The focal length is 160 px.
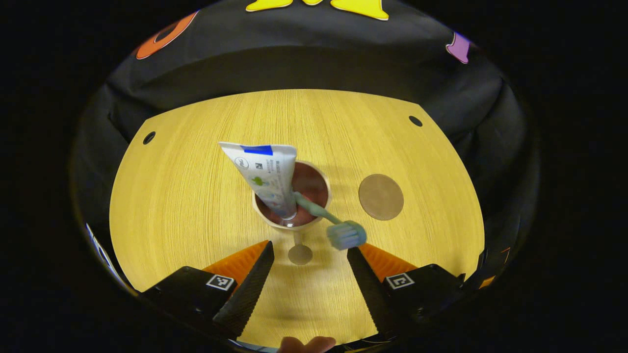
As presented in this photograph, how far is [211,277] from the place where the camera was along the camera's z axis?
6.1 cm

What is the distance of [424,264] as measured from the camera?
0.22 metres

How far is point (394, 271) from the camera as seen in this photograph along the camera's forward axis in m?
0.08

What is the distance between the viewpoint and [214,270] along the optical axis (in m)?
0.07

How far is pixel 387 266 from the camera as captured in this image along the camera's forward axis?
8.8 centimetres

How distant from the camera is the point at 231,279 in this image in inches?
2.59

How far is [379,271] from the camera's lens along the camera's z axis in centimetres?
8.4
